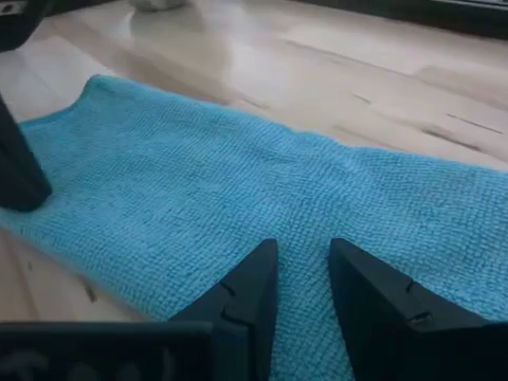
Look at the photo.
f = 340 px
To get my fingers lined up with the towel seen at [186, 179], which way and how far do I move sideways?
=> Left: 0.04 m.
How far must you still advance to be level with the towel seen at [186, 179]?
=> ~0.03 m.
